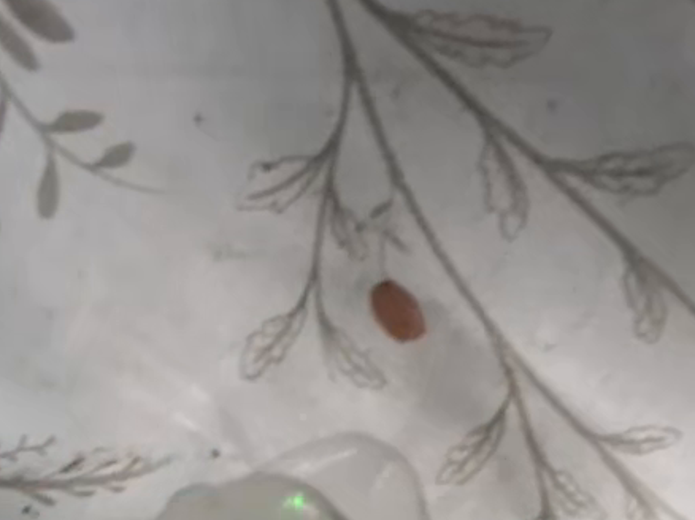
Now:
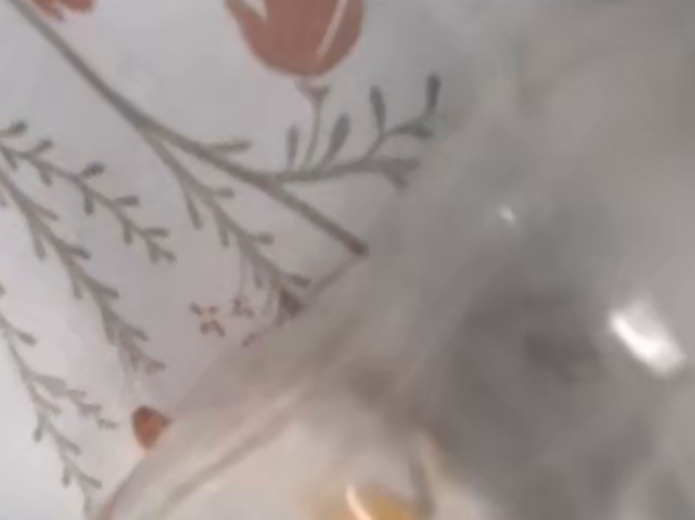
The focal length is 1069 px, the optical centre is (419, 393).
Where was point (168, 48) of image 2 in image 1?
out of view
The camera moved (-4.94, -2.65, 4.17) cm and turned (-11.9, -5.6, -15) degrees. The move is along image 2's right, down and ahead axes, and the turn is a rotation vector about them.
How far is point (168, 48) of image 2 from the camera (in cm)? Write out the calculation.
Match in image 1: out of view, so can't triangulate
Estimated depth ≈ 10.2 cm
